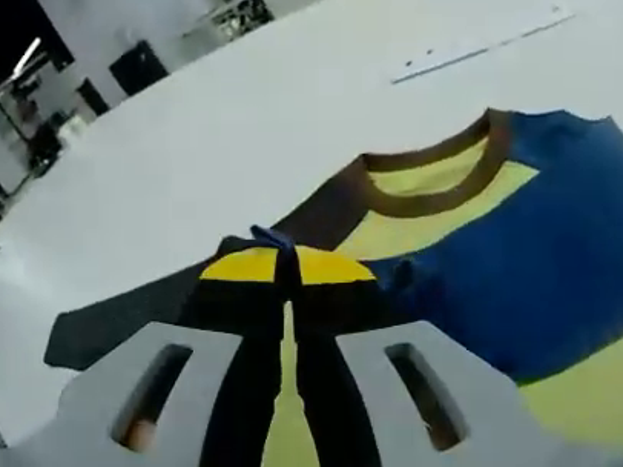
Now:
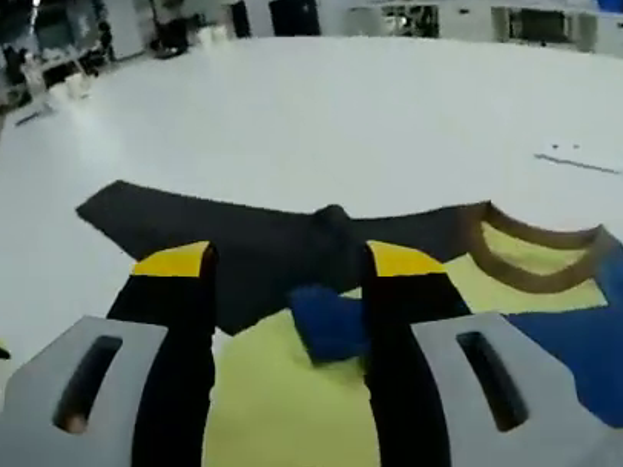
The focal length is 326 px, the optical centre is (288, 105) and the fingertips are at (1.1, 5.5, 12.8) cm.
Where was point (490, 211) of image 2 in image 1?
[370, 160]
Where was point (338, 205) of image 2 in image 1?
[234, 234]
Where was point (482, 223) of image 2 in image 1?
[369, 174]
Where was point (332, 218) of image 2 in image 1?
[236, 247]
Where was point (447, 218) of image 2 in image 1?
[334, 189]
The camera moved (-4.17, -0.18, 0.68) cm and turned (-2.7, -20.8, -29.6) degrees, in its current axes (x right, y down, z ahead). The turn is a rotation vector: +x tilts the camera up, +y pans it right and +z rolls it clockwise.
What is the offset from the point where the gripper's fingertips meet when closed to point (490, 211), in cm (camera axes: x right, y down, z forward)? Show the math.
In image 1: (370, 160)
Lens distortion: too large to triangulate
Depth by eye ≈ 23.3 cm
Right of the camera ≈ 17.5 cm
Down from the camera ≈ 9.2 cm
Offset = (right, down, depth) - fingertips = (17.5, 9.2, 23.3) - (1.1, 5.5, 12.8) = (16.4, 3.7, 10.5) cm
Between the fingers? no
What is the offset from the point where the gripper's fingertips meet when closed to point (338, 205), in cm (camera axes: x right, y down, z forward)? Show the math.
In image 1: (234, 234)
Lens distortion: too large to triangulate
Depth by eye ≈ 28.2 cm
Right of the camera ≈ 4.5 cm
Down from the camera ≈ 9.0 cm
Offset = (right, down, depth) - fingertips = (4.5, 9.0, 28.2) - (1.1, 5.5, 12.8) = (3.4, 3.5, 15.4) cm
Between the fingers? no
